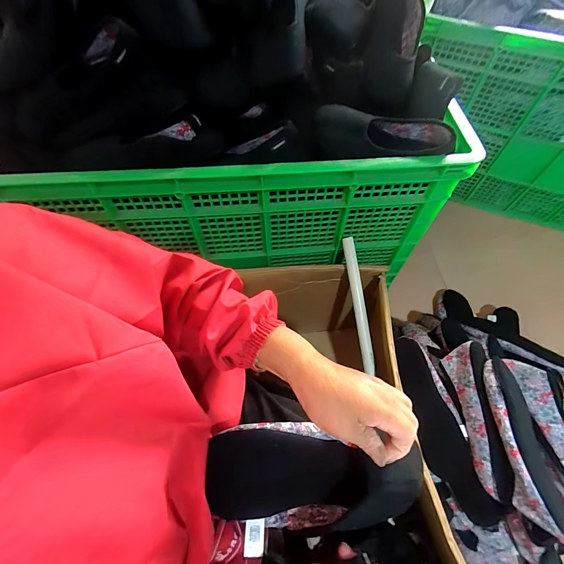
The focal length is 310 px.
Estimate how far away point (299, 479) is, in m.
0.32
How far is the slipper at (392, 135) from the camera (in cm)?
52.0
